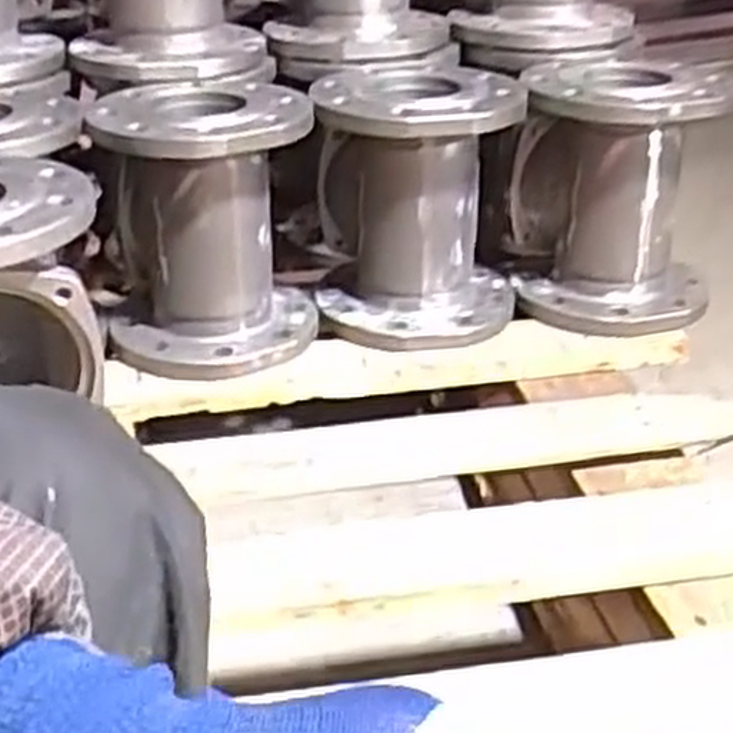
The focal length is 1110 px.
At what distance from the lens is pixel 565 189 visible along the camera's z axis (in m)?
1.045

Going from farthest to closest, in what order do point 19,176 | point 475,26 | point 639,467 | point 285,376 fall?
point 475,26 → point 285,376 → point 639,467 → point 19,176

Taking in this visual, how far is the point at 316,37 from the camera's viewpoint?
1083 mm

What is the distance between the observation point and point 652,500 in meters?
0.796

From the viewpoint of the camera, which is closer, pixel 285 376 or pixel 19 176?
pixel 19 176

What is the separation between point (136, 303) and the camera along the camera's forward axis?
3.505 ft

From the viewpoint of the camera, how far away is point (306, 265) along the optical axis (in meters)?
1.216

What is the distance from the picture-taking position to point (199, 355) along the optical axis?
979mm

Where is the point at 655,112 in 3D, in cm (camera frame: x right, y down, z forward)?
(24.1, -21.3, 92.6)

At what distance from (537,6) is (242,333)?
44.7cm

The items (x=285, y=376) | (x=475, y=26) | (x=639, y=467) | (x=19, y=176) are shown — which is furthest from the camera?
(x=475, y=26)

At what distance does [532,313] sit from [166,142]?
393mm

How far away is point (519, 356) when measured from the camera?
1.011m

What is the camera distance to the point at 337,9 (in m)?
1.125

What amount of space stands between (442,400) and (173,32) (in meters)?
0.426

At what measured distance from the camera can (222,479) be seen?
2.787 ft

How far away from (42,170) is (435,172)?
1.167 ft

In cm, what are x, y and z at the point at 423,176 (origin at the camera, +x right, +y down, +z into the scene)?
(5.2, -17.3, 100.4)

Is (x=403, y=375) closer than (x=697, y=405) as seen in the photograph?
No

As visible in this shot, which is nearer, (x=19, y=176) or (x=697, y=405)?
(x=19, y=176)

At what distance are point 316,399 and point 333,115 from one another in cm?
24.7

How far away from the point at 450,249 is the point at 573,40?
0.245 metres

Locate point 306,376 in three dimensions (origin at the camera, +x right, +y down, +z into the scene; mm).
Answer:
(-54, 9, 987)
